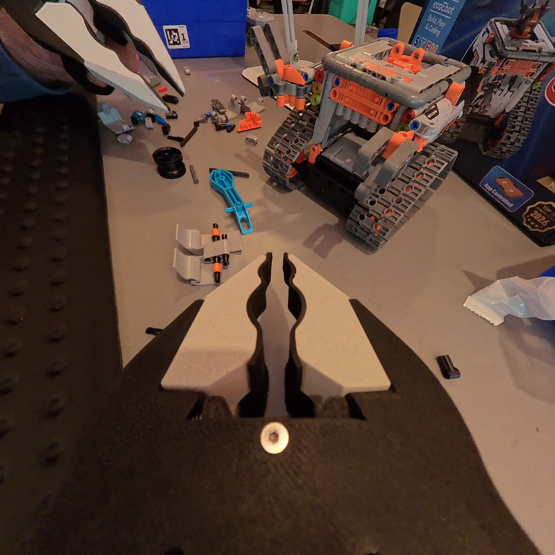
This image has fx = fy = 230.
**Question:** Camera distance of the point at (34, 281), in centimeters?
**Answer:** roughly 16 cm

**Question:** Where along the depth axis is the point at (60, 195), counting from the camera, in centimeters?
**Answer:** roughly 21 cm

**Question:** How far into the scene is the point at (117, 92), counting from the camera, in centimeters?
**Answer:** roughly 36 cm

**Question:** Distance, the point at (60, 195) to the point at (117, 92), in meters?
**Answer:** roughly 0.27 m

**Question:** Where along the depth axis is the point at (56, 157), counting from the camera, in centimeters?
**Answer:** roughly 24 cm

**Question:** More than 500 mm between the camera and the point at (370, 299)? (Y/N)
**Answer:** N

